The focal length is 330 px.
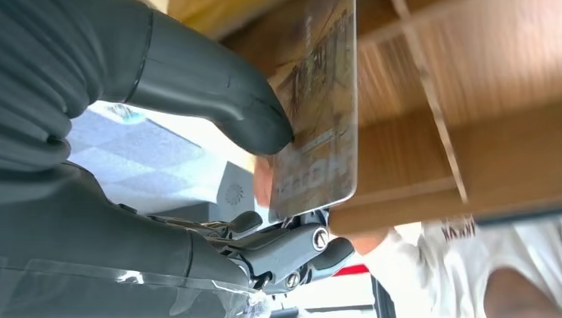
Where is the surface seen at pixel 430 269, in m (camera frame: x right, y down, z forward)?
(0.349, 0.256, 0.734)

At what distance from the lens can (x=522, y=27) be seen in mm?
171

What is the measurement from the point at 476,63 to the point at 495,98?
0.104ft

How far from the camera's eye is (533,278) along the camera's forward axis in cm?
61.3

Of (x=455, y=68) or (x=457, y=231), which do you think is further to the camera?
(x=457, y=231)

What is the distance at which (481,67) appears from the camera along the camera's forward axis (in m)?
0.190

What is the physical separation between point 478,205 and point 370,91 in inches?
3.96

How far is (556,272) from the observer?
58.4cm

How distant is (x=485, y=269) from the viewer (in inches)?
26.82

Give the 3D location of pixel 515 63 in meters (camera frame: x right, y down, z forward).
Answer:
(0.139, -0.057, 0.186)

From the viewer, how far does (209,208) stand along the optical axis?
300.2 cm

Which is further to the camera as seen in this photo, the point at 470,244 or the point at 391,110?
the point at 470,244

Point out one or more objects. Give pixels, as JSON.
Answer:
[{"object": "brownish printed card", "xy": [319, 107]}]

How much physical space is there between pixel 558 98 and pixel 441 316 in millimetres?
684

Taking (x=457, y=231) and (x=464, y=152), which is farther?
(x=457, y=231)

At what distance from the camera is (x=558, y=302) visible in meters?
0.576

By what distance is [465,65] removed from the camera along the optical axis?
0.626ft

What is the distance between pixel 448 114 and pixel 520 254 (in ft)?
1.998
